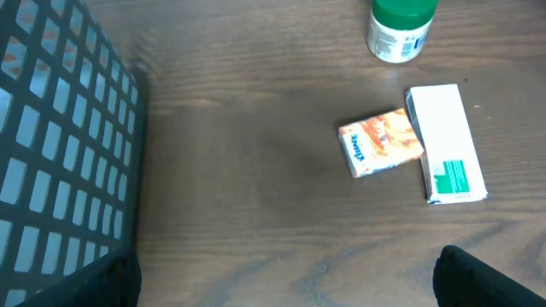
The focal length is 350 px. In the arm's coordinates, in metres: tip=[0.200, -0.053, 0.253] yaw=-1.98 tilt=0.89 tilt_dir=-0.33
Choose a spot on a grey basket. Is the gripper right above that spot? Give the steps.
Grey basket: pixel (41, 111)
Spot straight below the gripper: (313, 291)
Error right in the image ≈ -0.176 m
Error up in the image ≈ 0.107 m
Image right, in the arm's axes = (cos(yaw), sin(yaw)) = (cos(-1.98), sin(-1.98)) = (-0.398, -0.917)
Image up, in the arm's axes = (-sin(yaw), cos(yaw)) = (0.917, -0.398)
Move = error right × image right + error up × image up = -0.176 × (-0.398, -0.917) + 0.107 × (0.917, -0.398) = (0.168, 0.119) m
Target = tip + move = (0.200, -0.053) + (0.168, 0.119) = (0.368, 0.066) m
Distance to move = √(0.168² + 0.119²) = 0.206 m
Lined up (within 0.02 m)? 0.206 ≥ 0.02, so no
